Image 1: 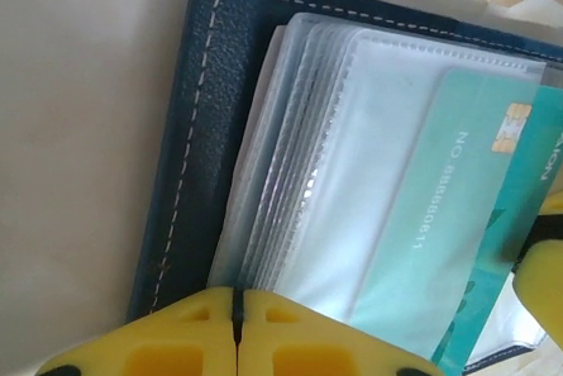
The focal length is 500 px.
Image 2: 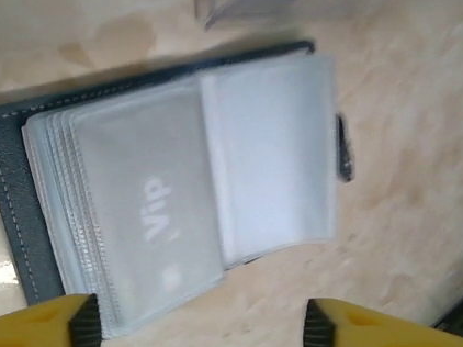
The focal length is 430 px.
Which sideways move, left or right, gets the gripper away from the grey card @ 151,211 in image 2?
Right.
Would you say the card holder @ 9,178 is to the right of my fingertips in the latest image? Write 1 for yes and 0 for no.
0
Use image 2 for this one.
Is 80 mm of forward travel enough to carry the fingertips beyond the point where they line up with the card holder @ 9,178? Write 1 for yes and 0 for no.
1
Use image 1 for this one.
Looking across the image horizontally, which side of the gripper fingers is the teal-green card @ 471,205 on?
Right.
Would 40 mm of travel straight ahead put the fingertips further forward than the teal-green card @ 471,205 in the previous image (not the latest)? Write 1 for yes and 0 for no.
1
